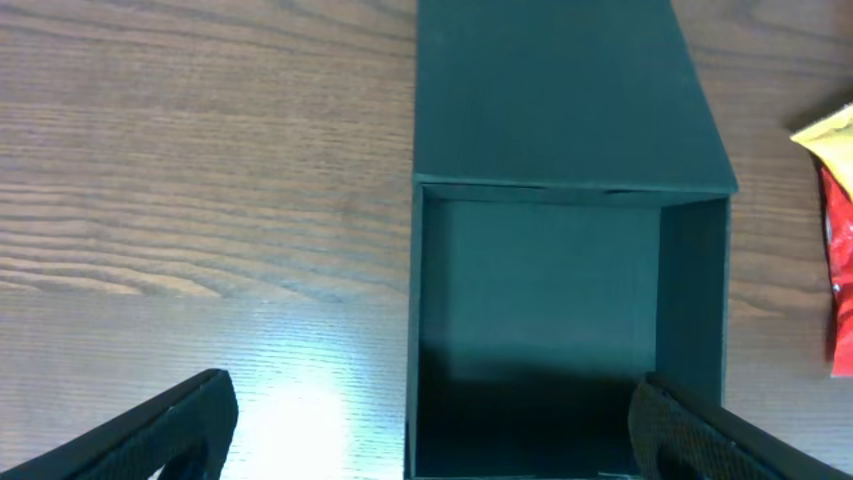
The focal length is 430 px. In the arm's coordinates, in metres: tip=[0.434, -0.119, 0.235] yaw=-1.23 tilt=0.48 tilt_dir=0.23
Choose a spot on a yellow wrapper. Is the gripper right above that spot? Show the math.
Yellow wrapper: at (824, 138)
Where the gripper would land: (409, 289)
Gap right in the picture: about 0.304 m
Gap up in the picture: about 0.117 m
Picture right, in the arm's axes = (cos(yaw), sin(yaw)) = (cos(-1.23), sin(-1.23)) = (0.334, -0.942)
Picture up, in the arm's axes = (-sin(yaw), cos(yaw)) = (0.942, 0.334)
Move = gap right * picture right + gap up * picture up = 0.304 * (0.334, -0.942) + 0.117 * (0.942, 0.334) = (0.212, -0.247) m
New position = tip + move = (0.434, -0.119) + (0.212, -0.247) = (0.646, -0.366) m
Distance to move = sqrt(0.212^2 + (-0.247)^2) = 0.326 m
Lined up (within 0.02 m)? 0.326 >= 0.02, so no
